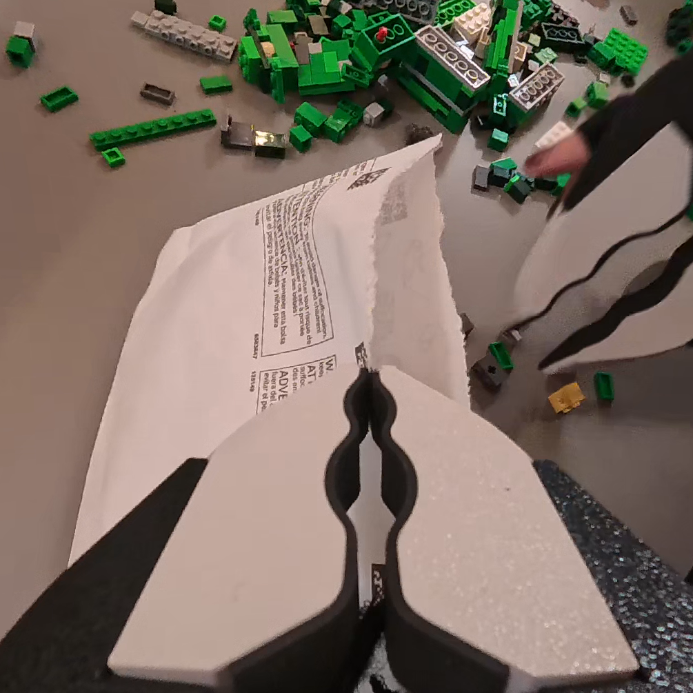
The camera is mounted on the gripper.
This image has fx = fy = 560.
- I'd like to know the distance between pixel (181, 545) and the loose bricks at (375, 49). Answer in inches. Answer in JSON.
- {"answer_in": 12.3}
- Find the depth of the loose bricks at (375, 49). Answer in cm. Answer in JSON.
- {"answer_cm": 32.4}
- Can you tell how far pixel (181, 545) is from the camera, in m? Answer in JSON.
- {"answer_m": 0.077}
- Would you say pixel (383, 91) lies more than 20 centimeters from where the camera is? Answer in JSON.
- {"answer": true}
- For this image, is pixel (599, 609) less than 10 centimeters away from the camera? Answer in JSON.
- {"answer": true}
